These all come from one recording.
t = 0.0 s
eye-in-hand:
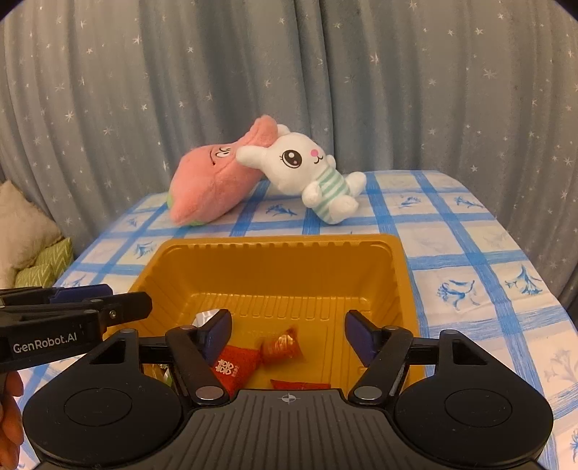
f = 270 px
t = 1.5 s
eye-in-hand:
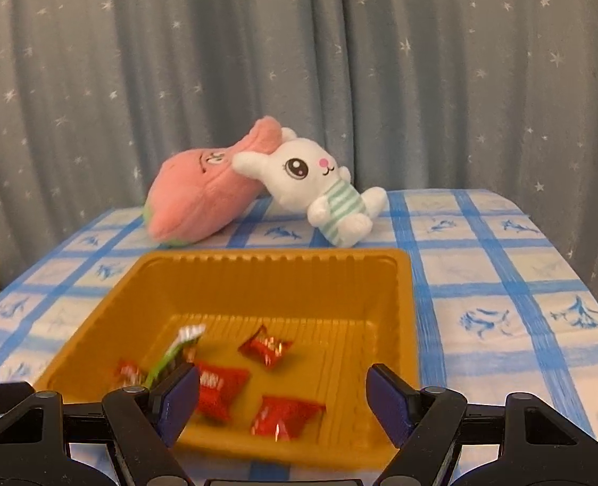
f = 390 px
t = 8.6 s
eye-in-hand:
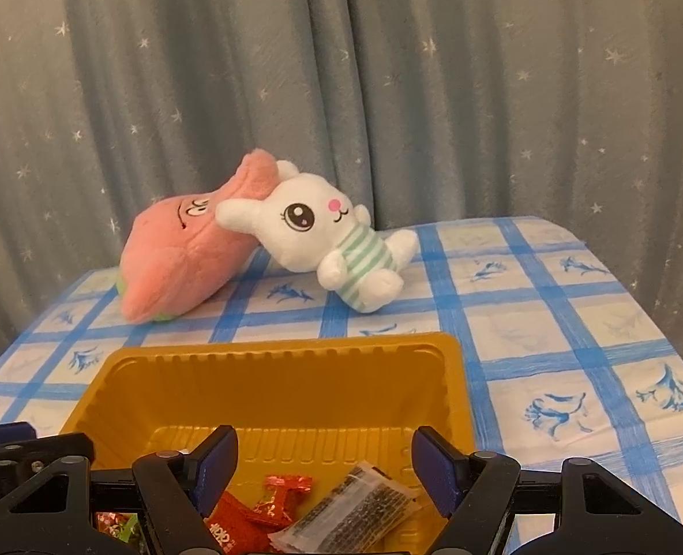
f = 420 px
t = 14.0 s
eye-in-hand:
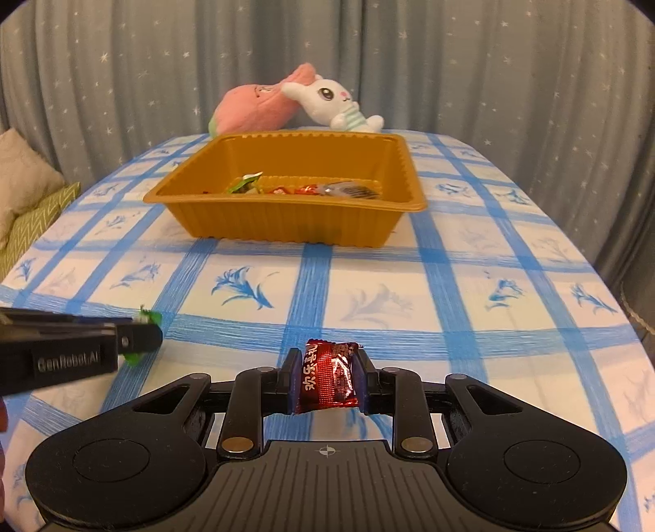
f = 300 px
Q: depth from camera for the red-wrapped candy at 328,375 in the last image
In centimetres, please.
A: About 12.9 centimetres from the camera.
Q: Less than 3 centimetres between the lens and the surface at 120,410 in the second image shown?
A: no
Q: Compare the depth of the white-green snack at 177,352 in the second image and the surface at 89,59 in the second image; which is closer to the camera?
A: The white-green snack at 177,352 in the second image is the nearer one.
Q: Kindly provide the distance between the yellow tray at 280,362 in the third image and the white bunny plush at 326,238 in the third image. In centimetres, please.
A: Around 15.0 centimetres, point to point.
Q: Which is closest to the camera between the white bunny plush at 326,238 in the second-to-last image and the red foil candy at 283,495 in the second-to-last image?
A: The red foil candy is the nearer one.
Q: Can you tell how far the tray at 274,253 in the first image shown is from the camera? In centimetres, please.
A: Maybe 27.8 centimetres.
